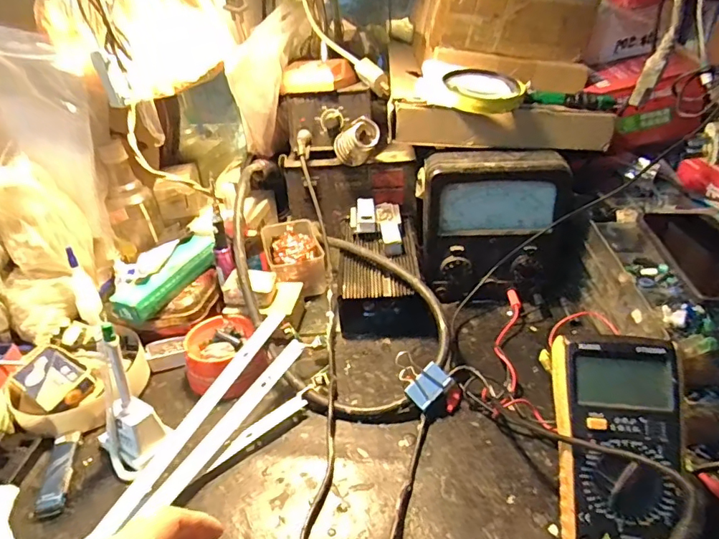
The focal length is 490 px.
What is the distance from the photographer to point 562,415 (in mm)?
377

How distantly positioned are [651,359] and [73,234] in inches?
23.64

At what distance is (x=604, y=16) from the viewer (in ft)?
2.074

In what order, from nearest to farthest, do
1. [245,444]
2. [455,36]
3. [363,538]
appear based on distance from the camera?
[363,538], [245,444], [455,36]

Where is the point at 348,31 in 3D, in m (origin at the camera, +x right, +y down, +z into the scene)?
(-0.022, -0.474, 0.985)

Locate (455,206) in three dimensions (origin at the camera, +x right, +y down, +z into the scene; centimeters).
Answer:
(11.2, -7.4, 58.1)

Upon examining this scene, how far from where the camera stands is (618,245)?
0.587 meters

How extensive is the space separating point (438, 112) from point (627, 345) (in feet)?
1.058

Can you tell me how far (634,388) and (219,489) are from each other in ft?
1.126

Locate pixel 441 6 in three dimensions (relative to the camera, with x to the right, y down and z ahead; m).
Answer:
(0.098, -0.315, 0.593)

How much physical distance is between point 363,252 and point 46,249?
1.185 feet

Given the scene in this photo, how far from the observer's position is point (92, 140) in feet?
1.874

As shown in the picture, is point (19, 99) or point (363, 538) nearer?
point (363, 538)

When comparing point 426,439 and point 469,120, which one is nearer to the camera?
point 426,439

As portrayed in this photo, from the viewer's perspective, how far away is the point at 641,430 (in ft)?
1.168

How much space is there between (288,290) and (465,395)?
0.791 feet

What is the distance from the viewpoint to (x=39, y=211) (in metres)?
0.541

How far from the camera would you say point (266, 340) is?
51.5 cm

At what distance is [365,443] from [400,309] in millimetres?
194

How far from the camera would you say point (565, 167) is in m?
0.544

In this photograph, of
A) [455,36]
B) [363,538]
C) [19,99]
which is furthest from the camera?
[455,36]

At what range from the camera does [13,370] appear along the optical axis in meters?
0.499

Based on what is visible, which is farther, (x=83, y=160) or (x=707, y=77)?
(x=83, y=160)
